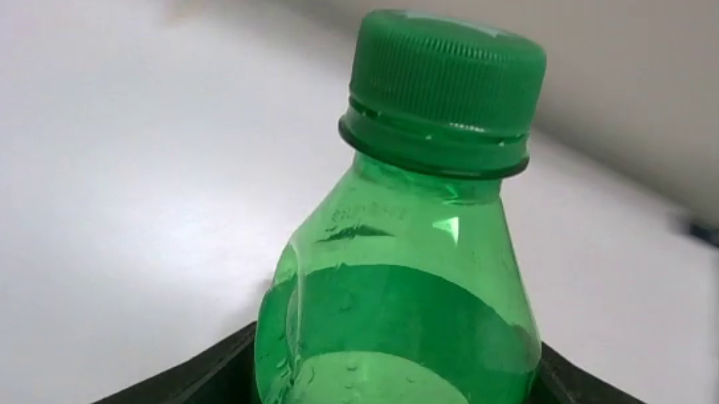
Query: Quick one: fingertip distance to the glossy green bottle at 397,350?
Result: 5.2 cm
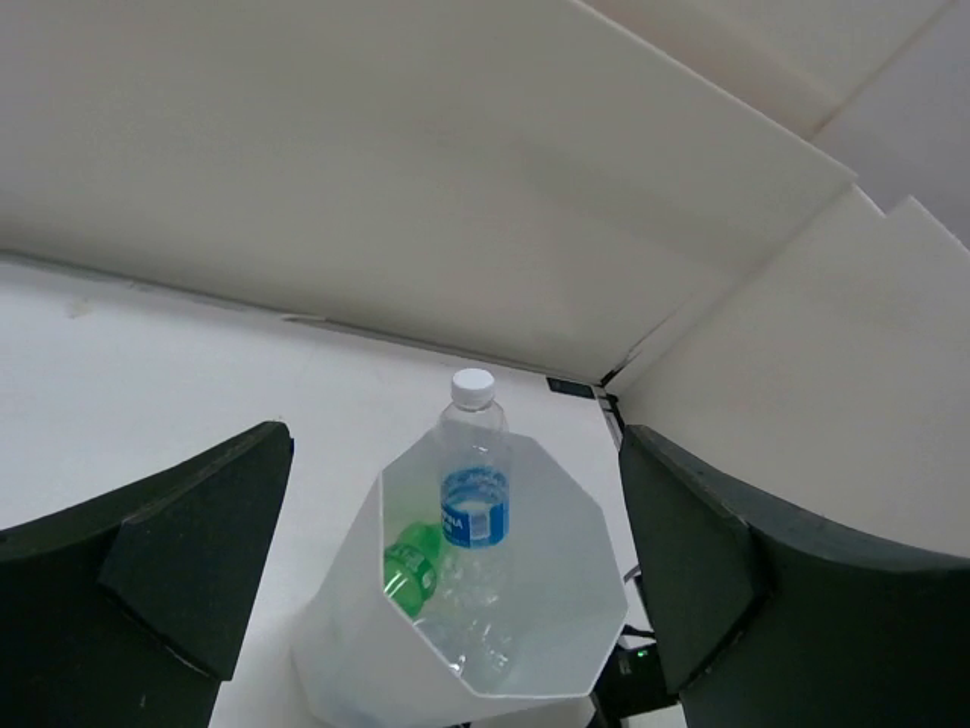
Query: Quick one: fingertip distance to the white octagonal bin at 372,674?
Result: 32.9 cm
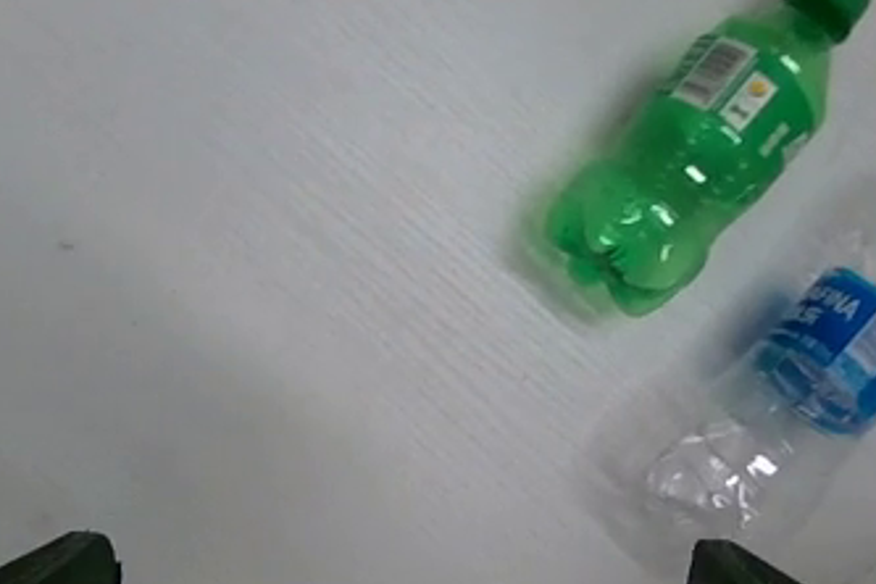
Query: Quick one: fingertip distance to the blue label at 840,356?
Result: 30.2 cm
